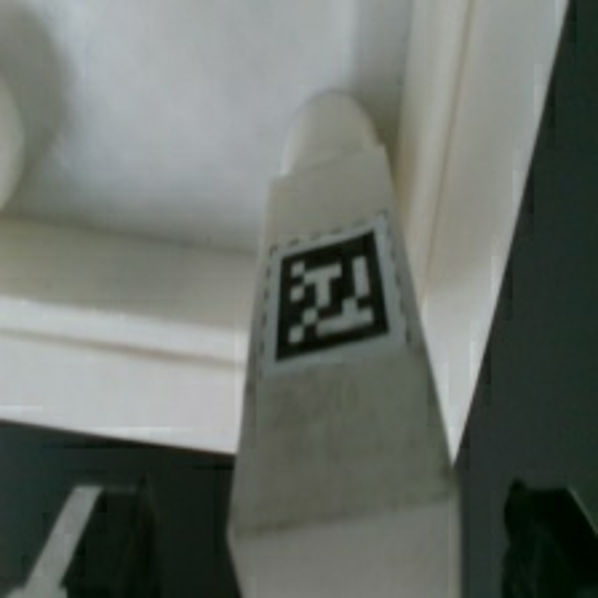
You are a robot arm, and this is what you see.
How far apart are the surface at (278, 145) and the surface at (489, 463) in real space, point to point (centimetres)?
About 12 cm
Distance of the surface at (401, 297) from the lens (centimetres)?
About 8 cm
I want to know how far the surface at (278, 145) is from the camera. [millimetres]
About 137 mm
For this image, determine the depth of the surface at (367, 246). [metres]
About 0.09 m
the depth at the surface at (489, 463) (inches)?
About 7 in
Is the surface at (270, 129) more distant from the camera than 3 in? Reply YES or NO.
YES
